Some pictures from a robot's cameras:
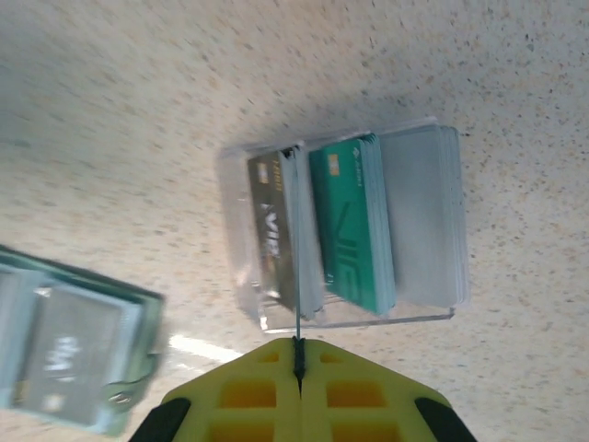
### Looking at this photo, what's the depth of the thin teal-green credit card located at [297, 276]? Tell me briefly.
18cm or so.

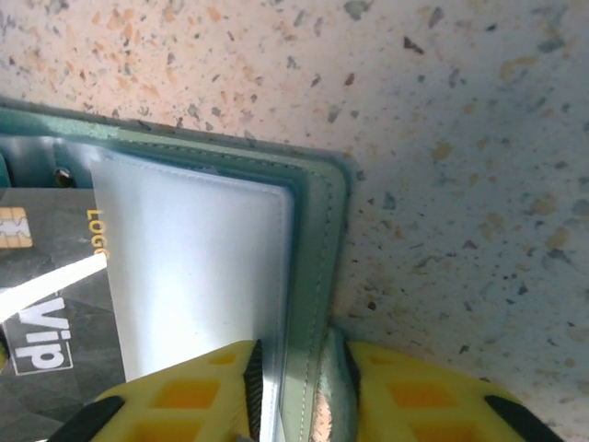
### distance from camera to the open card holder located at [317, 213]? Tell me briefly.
Depth: 8cm.

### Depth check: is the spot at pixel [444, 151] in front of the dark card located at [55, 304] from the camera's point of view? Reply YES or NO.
YES.

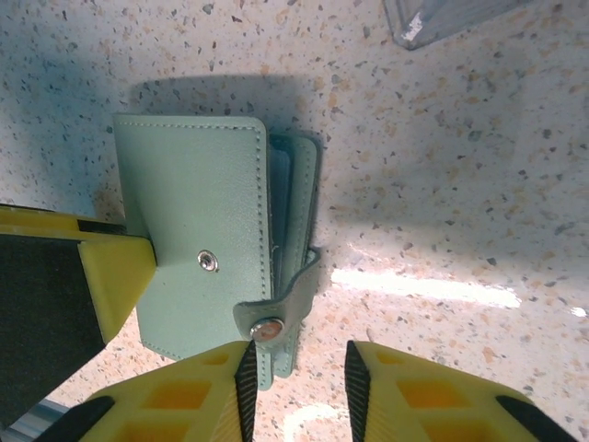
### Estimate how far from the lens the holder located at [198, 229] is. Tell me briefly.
It's about 13cm away.

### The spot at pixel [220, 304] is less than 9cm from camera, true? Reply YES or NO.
NO.

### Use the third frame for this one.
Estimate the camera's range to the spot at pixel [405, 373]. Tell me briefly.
It's about 7cm away.

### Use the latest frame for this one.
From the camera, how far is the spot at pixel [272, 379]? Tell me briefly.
The camera is 15cm from the spot at pixel [272, 379].

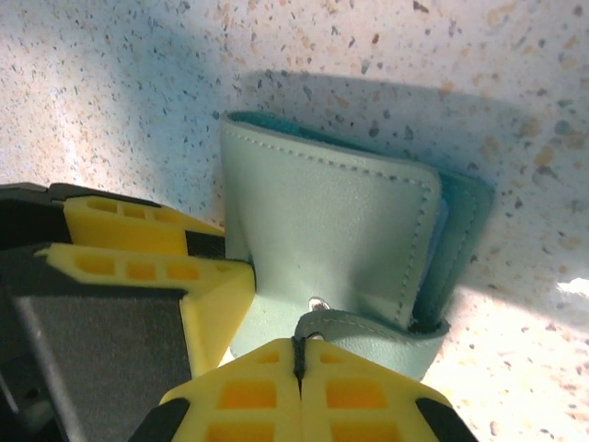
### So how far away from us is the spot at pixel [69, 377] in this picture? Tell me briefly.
The depth is 9cm.

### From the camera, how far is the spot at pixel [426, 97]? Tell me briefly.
9cm from the camera.

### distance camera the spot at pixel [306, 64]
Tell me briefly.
Estimated at 10cm.

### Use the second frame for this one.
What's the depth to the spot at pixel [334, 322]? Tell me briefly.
I'd estimate 9cm.

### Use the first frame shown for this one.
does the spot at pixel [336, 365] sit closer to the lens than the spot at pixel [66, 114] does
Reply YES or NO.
YES.

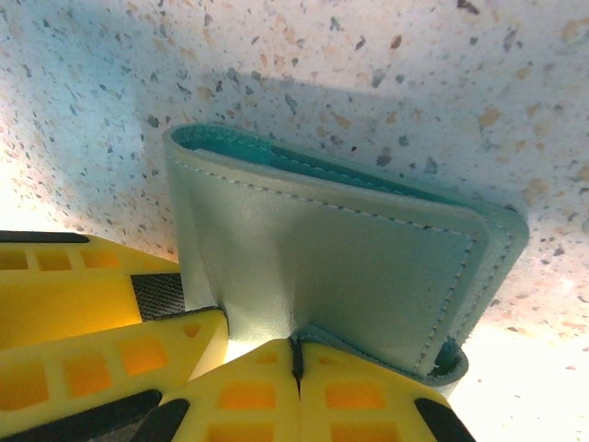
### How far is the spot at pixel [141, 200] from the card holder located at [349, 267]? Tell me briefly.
approx 8cm

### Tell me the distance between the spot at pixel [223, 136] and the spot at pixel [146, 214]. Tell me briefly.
I get 5cm.

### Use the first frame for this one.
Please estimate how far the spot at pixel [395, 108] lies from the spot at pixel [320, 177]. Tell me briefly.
My estimate is 8cm.

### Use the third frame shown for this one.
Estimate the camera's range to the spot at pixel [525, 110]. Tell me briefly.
Roughly 10cm.

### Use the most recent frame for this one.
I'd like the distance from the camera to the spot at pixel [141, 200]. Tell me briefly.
Roughly 12cm.

